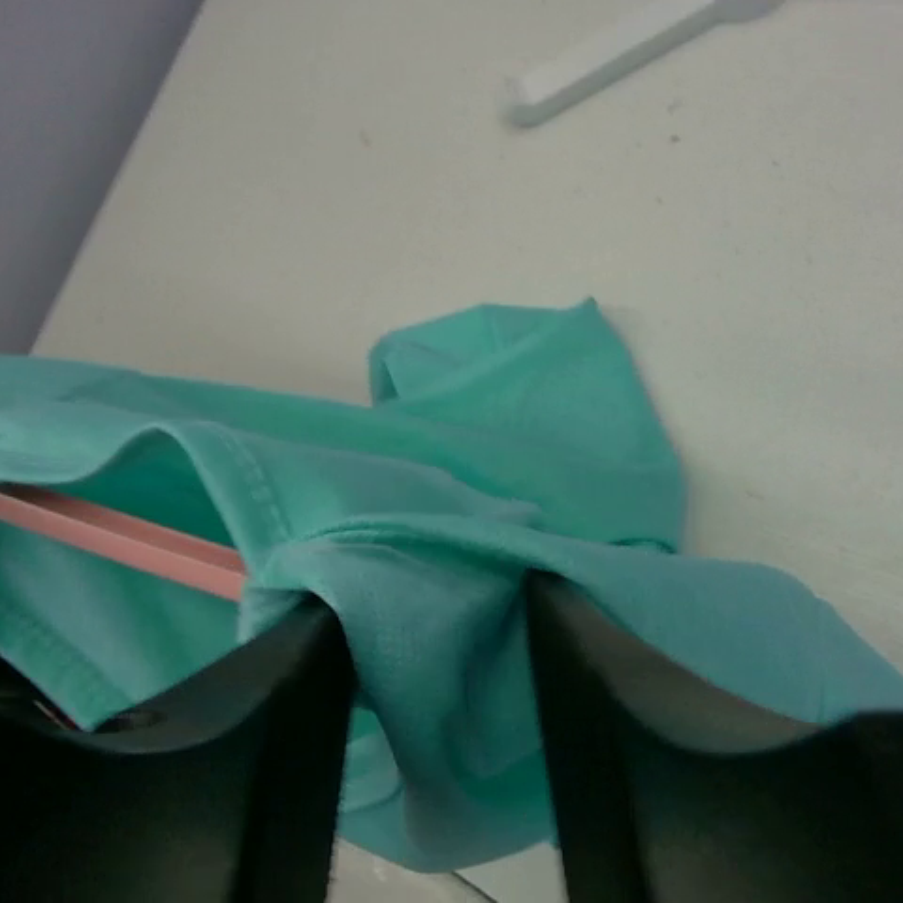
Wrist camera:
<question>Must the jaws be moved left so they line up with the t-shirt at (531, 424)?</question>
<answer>No.</answer>
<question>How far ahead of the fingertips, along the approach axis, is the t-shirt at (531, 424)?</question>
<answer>Approx. 24.0 cm.</answer>
